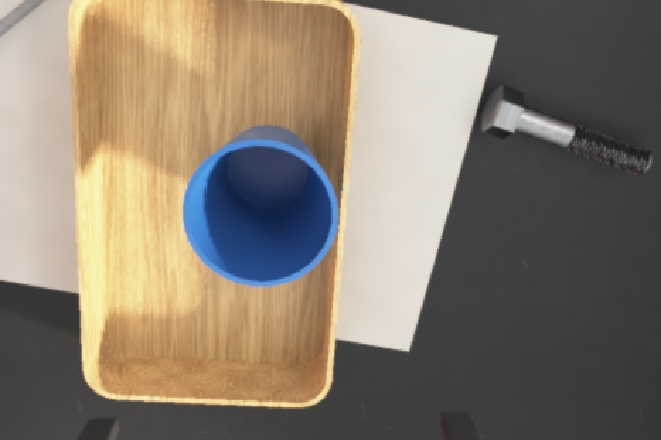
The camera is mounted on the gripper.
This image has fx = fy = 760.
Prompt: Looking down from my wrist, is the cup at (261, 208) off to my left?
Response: Yes

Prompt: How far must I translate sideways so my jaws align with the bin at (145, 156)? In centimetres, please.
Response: That's 9.1 cm to the left.

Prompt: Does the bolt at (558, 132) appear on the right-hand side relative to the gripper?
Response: Yes

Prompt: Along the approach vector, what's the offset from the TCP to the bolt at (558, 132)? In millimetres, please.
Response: Roughly 272 mm.

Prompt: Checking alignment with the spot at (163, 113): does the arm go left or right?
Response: For the spot at (163, 113), it's left.

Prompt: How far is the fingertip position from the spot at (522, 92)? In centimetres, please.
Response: 30.7 cm, roughly.

